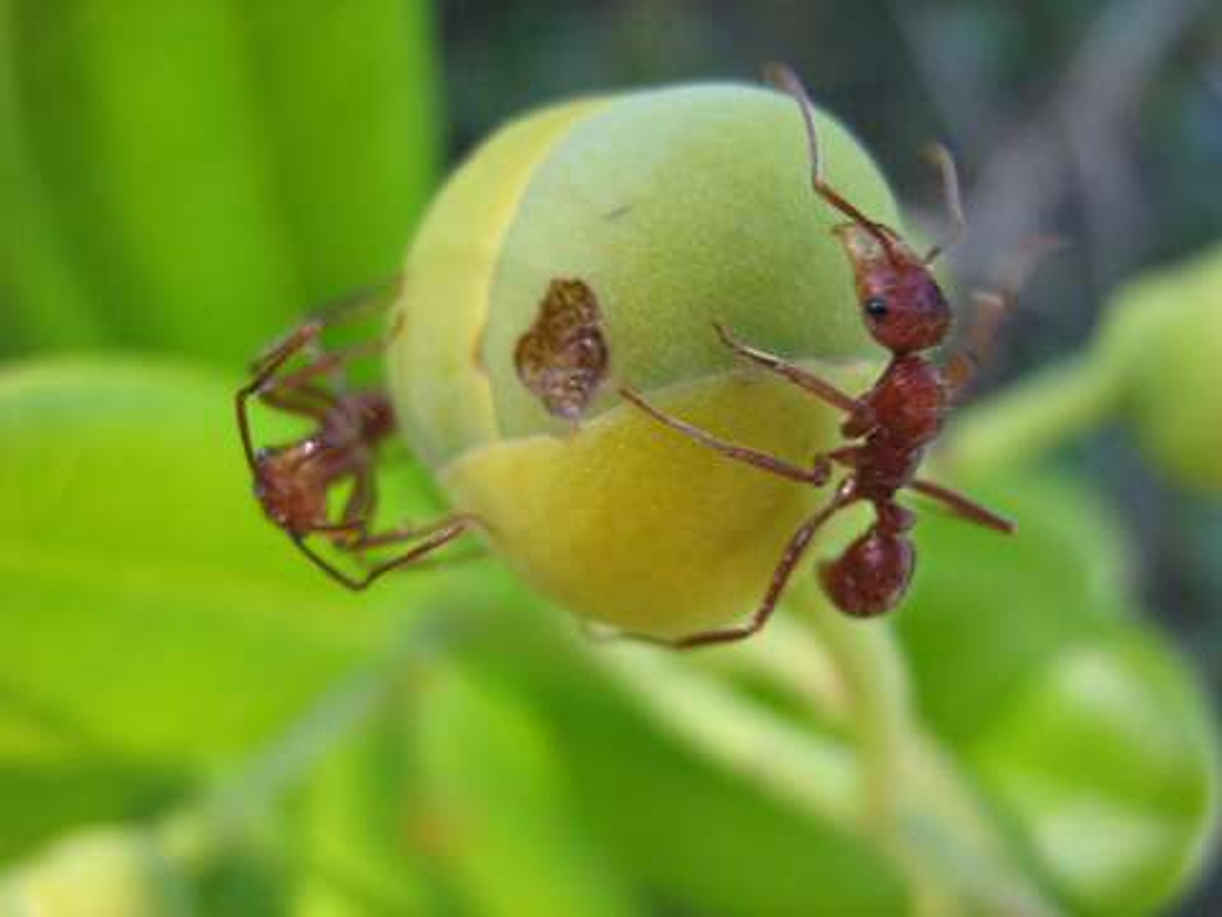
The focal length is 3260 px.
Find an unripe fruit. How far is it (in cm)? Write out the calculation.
Position in the image: (655, 309)
Opposite edges: (579, 610), (686, 90)
Size in the image = sqrt((686 - 579)^2 + (610 - 90)^2) = 531 px
True size ≈ 1.3 cm
Distance from the camera = focal length * true size / size in the image = 3260 * 1.3 / 531 = 8.0 cm
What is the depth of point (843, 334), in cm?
8.0
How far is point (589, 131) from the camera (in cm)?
8.1
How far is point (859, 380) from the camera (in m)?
0.08
